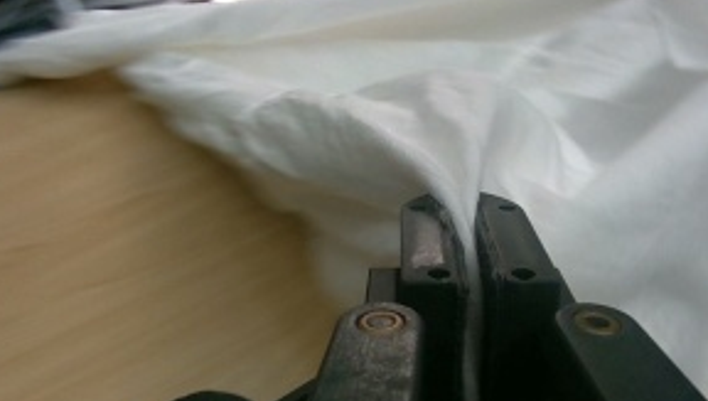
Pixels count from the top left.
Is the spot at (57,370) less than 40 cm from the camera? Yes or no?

Yes.

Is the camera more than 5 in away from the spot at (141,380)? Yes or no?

Yes.

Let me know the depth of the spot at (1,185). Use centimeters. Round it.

38 cm.

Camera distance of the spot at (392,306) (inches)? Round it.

I'd estimate 3 in.

